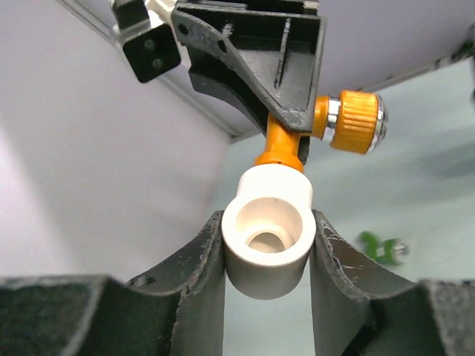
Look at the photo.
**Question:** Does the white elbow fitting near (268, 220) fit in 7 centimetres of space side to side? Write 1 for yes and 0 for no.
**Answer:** 1

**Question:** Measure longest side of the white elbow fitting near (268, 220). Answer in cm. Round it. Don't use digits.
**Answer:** Six centimetres

